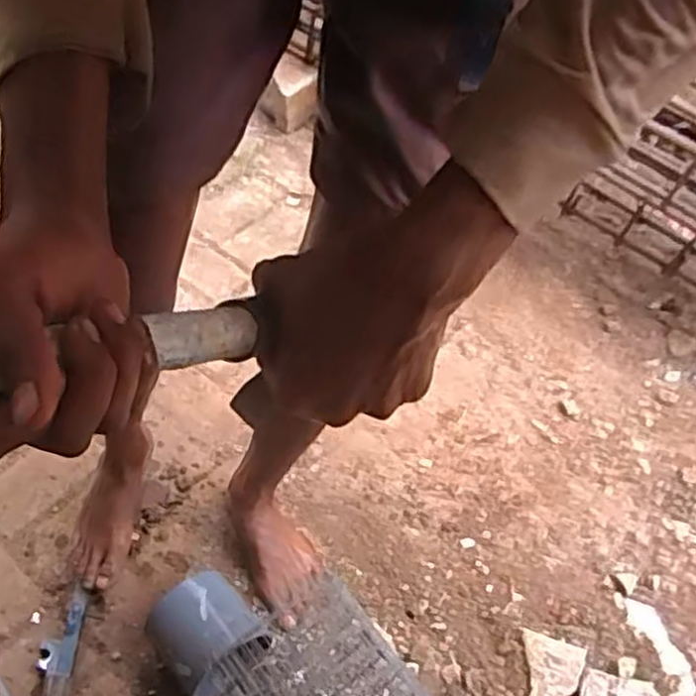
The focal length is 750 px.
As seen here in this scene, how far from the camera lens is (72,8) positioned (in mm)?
337

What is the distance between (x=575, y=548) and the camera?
109.4 centimetres

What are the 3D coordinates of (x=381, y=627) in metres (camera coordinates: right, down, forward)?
(0.042, 0.370, 0.968)

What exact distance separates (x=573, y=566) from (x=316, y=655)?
38.0cm

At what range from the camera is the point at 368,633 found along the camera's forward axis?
0.959 m

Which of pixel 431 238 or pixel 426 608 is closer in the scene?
pixel 431 238

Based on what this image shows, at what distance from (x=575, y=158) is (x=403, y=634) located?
755 mm

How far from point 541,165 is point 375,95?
0.756ft

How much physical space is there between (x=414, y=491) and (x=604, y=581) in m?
0.274

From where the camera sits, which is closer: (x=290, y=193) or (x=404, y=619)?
(x=404, y=619)

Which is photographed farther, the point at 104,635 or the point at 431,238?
the point at 104,635

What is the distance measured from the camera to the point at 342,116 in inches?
22.78

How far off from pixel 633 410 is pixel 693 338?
0.666ft

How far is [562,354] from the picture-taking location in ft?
4.467

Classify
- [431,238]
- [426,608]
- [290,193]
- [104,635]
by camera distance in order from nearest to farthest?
1. [431,238]
2. [104,635]
3. [426,608]
4. [290,193]

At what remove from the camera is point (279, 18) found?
1.835ft

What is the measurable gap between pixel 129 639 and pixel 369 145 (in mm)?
682

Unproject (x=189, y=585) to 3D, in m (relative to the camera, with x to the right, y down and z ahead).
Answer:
(-0.190, 0.288, 0.856)

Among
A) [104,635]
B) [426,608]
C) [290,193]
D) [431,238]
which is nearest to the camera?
[431,238]

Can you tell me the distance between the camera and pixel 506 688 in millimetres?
931

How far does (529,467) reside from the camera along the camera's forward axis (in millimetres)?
1197

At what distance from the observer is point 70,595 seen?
36.20 inches

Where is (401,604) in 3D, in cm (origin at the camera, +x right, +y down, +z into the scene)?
(6.8, 34.5, 99.3)
